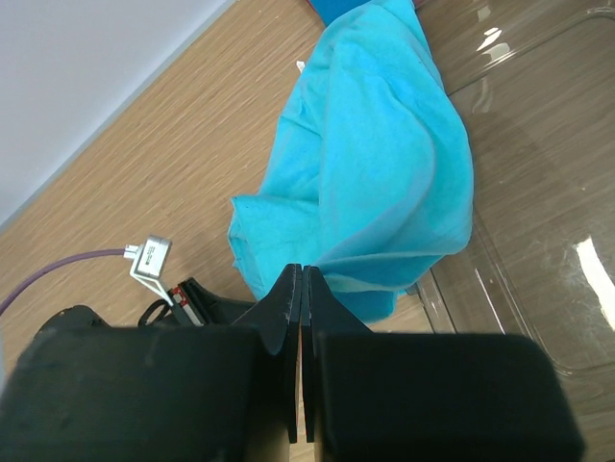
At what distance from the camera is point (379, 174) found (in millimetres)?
319

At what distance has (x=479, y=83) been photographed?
0.383 meters

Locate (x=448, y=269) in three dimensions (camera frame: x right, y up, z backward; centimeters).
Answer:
(13.8, -3.9, -37.2)

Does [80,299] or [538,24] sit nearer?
[538,24]

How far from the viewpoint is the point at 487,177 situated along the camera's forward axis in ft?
1.201

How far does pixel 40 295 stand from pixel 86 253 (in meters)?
0.157

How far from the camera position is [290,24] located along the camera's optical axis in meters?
0.516

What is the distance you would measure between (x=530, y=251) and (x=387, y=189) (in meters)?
0.150

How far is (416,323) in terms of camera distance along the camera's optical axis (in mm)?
379

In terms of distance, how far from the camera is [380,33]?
33.1 cm

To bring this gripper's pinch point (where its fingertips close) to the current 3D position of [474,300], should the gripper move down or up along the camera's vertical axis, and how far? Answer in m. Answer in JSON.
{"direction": "down", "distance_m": 0.049}

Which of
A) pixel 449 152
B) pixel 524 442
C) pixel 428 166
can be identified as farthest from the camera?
pixel 449 152

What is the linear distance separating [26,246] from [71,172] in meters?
0.190

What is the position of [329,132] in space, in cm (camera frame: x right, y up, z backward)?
(1.9, 9.1, -34.9)

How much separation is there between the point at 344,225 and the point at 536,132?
0.681ft

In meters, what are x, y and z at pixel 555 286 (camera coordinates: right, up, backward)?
(0.217, -0.049, -0.327)

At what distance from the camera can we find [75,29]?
0.555 metres

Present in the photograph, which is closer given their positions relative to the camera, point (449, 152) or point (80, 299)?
point (449, 152)

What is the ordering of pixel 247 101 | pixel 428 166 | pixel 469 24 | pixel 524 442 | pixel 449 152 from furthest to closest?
1. pixel 247 101
2. pixel 469 24
3. pixel 449 152
4. pixel 428 166
5. pixel 524 442

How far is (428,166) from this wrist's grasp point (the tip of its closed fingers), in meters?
0.195

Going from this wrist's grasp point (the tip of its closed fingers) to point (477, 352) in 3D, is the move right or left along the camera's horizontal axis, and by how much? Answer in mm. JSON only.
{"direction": "right", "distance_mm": 18}

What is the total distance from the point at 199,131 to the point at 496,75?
1.326ft

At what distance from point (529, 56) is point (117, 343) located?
0.442 meters

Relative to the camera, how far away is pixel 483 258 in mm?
358

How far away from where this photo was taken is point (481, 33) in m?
0.388

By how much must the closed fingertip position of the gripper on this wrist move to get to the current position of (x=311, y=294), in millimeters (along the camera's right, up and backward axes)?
(4, 0, 39)
